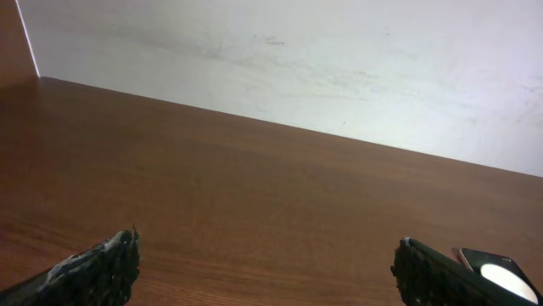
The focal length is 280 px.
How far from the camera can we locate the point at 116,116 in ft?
1.74

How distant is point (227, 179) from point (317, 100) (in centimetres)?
29.0

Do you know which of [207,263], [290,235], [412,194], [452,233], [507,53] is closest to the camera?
[207,263]

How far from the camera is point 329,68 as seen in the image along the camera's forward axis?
0.57 metres

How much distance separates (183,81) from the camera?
0.60m

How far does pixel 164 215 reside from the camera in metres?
0.33

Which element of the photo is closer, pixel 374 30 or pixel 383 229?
pixel 383 229

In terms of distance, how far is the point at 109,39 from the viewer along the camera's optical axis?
57.5 cm

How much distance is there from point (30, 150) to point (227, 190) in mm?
290

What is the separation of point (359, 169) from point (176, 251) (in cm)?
35.6

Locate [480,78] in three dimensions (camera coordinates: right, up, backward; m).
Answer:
(0.420, 0.151, -0.548)

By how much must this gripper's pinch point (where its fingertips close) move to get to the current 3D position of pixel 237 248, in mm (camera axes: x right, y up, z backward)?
(-38, -73, -216)

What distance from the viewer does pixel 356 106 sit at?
598 millimetres

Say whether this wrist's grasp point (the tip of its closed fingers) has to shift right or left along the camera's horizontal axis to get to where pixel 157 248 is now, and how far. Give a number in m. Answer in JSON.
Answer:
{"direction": "left", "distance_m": 0.121}

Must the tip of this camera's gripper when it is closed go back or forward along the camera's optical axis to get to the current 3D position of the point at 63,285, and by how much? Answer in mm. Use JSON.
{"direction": "back", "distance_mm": 32}

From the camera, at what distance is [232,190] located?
0.40m

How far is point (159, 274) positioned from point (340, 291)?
0.18 metres

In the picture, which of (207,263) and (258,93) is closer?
(207,263)

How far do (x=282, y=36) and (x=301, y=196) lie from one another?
0.33 m

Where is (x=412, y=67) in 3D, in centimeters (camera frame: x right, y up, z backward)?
(28.3, 17.3, -55.1)

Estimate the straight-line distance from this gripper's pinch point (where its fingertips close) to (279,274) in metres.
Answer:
0.22

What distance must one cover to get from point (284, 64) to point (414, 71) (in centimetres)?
26.3

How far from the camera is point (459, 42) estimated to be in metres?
0.52

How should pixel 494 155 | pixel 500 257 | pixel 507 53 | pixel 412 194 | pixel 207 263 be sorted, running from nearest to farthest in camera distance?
pixel 207 263 → pixel 500 257 → pixel 412 194 → pixel 507 53 → pixel 494 155

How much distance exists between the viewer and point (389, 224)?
1.296 ft

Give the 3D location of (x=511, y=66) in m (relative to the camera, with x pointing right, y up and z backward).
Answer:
(0.467, 0.169, -0.533)
